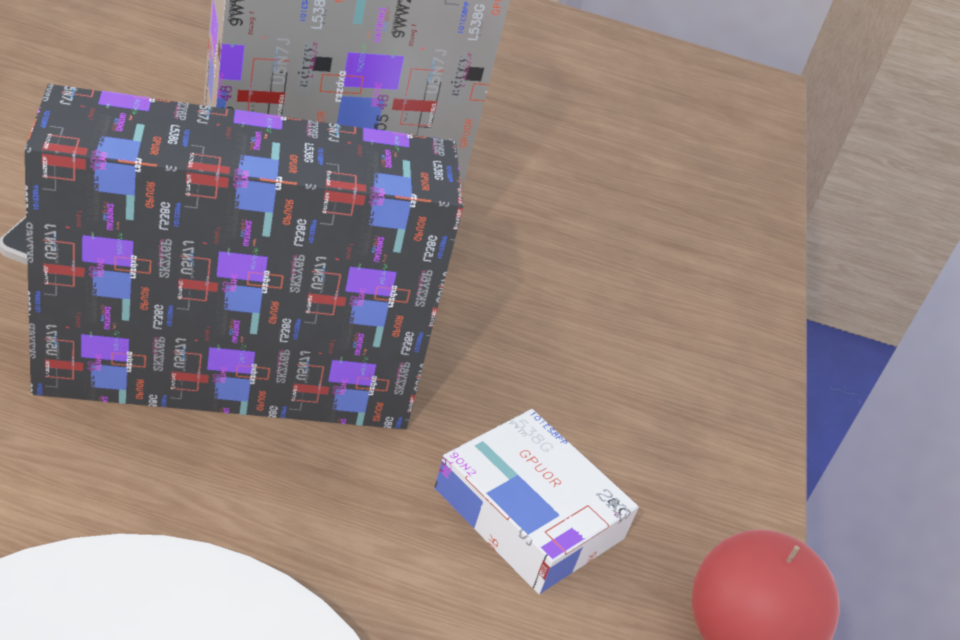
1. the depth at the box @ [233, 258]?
approximately 61.7 centimeters
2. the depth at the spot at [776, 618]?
approximately 58.9 centimeters
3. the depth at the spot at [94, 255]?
approximately 60.9 centimeters
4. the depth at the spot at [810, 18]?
approximately 267.5 centimeters
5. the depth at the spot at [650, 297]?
approximately 85.6 centimeters
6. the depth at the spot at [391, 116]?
approximately 73.2 centimeters
